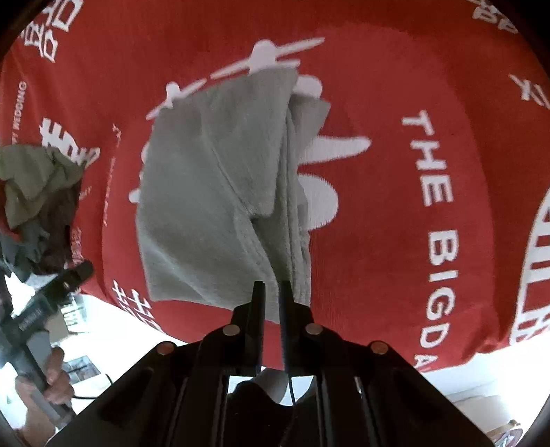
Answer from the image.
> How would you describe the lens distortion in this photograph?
Strong, wide-angle fisheye distortion.
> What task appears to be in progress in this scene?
Someone appears to be handling or folding cloth with hand-held grippers.
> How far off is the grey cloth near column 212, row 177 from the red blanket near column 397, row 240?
175mm
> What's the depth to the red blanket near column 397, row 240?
170mm
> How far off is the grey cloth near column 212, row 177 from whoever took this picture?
184mm
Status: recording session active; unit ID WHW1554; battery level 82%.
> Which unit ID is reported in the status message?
The reported unit ID is WHW1554.
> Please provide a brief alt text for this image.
A wide-angle view past dark gripper jaws shows a partly folded grey cloth lying on red fabric printed with white lettering.
